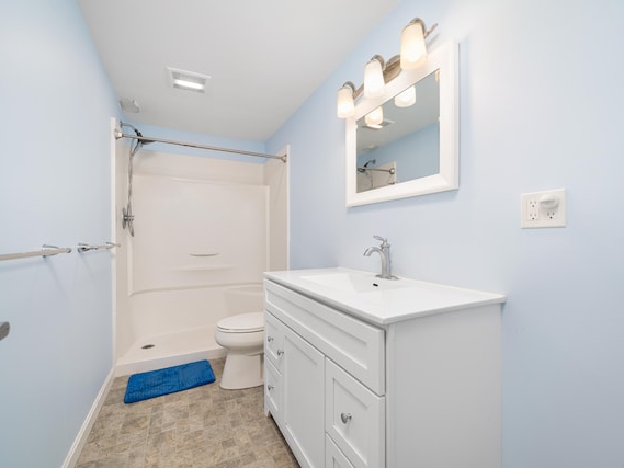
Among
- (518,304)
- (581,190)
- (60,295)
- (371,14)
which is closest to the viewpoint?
(581,190)

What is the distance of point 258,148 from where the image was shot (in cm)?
312

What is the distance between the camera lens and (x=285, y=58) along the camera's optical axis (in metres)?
1.65

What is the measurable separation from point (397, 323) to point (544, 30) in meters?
0.95

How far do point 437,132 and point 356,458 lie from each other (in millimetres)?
1171

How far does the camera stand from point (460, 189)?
103cm

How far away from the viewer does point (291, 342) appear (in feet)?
3.97

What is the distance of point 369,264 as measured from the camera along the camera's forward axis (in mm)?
1482

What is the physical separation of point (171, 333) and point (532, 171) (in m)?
2.93

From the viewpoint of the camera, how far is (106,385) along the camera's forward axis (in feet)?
5.78

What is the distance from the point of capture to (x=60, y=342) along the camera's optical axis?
1108 mm

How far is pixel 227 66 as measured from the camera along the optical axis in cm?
173

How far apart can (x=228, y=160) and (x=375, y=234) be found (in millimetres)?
2163

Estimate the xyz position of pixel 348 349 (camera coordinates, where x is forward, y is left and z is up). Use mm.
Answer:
(834, -111, -355)

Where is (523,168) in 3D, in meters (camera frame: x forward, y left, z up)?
(0.85, -0.66, 0.20)

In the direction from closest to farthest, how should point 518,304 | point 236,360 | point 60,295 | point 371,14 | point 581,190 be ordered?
1. point 581,190
2. point 518,304
3. point 60,295
4. point 371,14
5. point 236,360

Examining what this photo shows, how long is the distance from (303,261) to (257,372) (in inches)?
34.2

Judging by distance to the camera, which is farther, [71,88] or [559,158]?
[71,88]

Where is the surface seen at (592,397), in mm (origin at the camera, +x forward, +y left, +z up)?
(721, -742, -432)

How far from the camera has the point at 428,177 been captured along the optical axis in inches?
44.5

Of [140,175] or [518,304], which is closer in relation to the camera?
[518,304]

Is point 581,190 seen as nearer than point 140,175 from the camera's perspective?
Yes

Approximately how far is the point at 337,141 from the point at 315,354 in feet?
4.14
